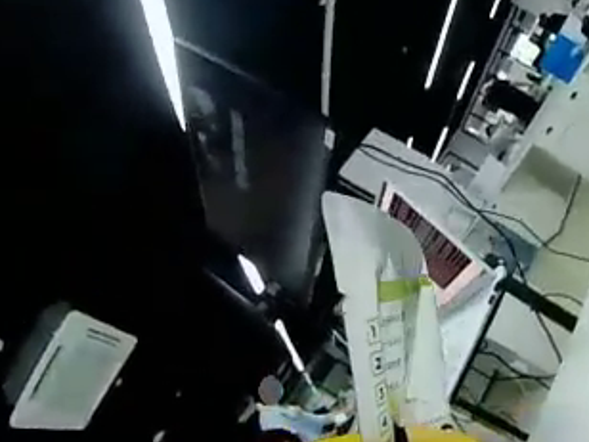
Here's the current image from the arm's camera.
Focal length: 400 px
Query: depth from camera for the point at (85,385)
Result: 2.50 m
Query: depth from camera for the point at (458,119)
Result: 5.45 m
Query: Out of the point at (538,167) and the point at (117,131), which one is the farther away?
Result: the point at (538,167)
